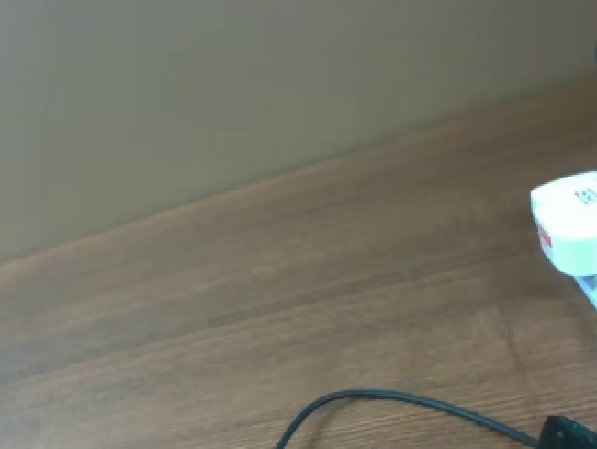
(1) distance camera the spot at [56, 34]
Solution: 0.546 m.
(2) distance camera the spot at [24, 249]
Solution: 0.659 m.
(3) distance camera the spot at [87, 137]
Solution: 0.598 m.
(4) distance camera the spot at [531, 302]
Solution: 0.352 m.
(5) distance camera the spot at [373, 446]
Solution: 0.300 m.
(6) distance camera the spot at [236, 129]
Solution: 0.601 m.
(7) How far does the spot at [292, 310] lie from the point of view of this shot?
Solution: 0.415 m.
